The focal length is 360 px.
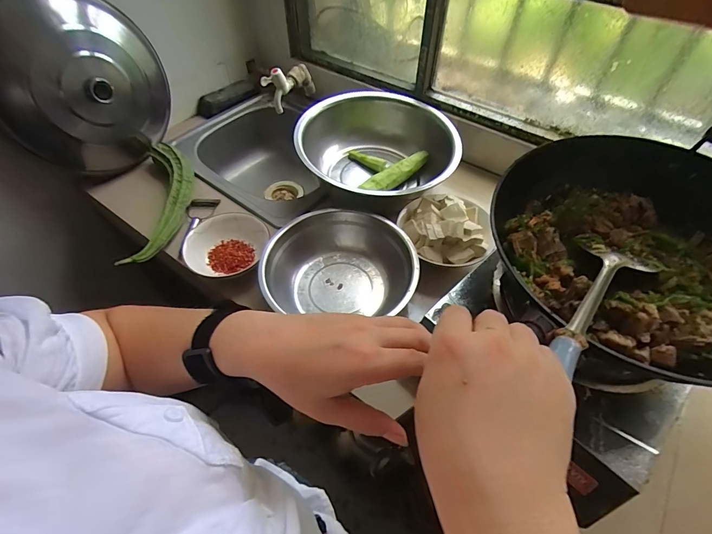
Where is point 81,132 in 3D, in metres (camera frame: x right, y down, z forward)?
(-0.542, -0.265, 0.714)

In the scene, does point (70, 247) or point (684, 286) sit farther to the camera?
point (70, 247)

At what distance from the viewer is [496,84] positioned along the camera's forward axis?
81.9cm

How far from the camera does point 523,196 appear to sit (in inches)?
19.27

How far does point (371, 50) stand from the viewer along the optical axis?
89.6cm

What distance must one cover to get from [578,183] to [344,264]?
0.392 meters

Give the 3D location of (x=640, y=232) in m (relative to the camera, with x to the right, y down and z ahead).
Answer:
(0.376, -0.046, 0.477)

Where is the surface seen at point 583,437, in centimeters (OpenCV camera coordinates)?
(25.1, 18.8, 39.8)

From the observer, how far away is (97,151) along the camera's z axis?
746mm

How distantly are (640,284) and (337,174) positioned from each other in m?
0.572

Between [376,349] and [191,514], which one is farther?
[376,349]

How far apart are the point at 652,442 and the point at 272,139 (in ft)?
3.182

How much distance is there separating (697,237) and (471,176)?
436mm

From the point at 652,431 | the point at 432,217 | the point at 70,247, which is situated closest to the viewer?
the point at 652,431

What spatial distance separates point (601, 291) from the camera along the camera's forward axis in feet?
1.266

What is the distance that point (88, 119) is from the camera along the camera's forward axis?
0.710 meters

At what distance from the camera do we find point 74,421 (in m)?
0.186

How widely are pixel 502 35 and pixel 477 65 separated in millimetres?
73

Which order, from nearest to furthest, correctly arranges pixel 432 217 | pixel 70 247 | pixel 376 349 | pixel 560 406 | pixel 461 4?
1. pixel 560 406
2. pixel 376 349
3. pixel 432 217
4. pixel 461 4
5. pixel 70 247

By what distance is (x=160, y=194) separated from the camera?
82.4cm

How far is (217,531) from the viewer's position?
181 millimetres

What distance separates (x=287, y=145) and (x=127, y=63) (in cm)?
39.0

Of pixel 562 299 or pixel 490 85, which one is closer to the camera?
pixel 562 299
